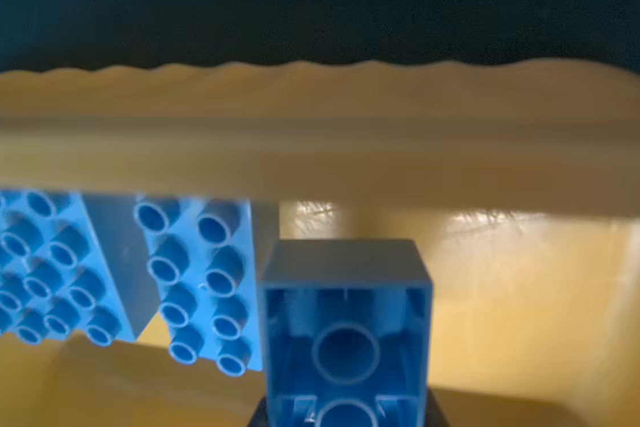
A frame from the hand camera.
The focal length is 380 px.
If this photo were flipped top-to-bottom, would the blue brick at <209, 238> be to the left or right of the light-blue plastic brick at <45, 255>?
right

If the picture were mirrored vertically, on which side of the light-blue plastic brick at <45, 255> would the blue brick at <209, 238> show up, left or right?
right

